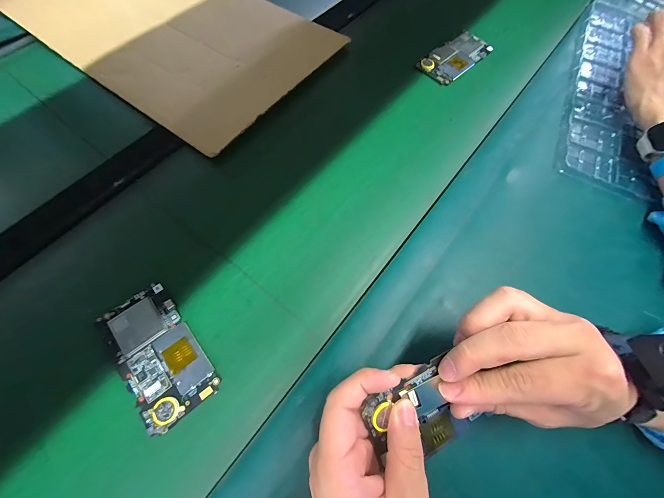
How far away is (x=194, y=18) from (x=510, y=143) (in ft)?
1.720

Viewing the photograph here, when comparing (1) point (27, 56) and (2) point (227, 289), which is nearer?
(2) point (227, 289)

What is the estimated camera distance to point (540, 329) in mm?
175

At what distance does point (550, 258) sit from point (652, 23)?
0.345 m

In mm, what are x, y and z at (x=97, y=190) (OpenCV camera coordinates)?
(-270, -68, 324)

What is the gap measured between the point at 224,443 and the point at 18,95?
53.1cm

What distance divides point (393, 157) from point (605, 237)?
0.268 m

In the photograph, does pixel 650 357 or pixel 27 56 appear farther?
pixel 27 56

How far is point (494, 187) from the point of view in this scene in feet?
1.120

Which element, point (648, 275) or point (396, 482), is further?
point (648, 275)

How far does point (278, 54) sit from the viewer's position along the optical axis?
41.5 cm

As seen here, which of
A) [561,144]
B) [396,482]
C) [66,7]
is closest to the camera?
[396,482]

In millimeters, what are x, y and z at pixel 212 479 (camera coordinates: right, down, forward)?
(-98, 189, 230)

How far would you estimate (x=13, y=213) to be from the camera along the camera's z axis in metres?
0.401

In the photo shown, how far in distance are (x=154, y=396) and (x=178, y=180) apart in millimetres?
238

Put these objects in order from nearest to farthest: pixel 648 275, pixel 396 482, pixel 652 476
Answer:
pixel 396 482 < pixel 652 476 < pixel 648 275

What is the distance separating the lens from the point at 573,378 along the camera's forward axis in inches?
6.48

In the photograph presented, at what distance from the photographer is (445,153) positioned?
36.2cm

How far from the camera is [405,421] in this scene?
182mm

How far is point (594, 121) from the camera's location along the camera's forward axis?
390mm

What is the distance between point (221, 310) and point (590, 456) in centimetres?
35.7

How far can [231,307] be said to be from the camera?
0.280 metres

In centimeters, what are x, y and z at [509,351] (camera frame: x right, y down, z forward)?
(10.8, 6.2, 17.0)
